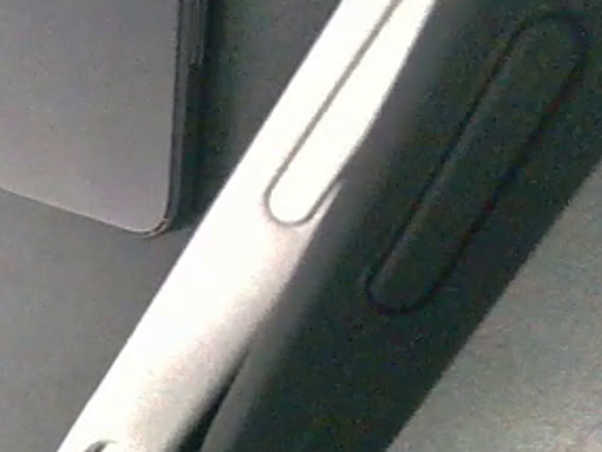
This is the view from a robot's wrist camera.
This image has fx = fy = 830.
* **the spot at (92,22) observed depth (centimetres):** 19.5
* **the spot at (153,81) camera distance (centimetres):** 18.9
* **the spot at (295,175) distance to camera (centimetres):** 6.7
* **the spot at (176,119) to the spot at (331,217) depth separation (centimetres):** 13.0
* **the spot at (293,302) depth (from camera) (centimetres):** 6.1
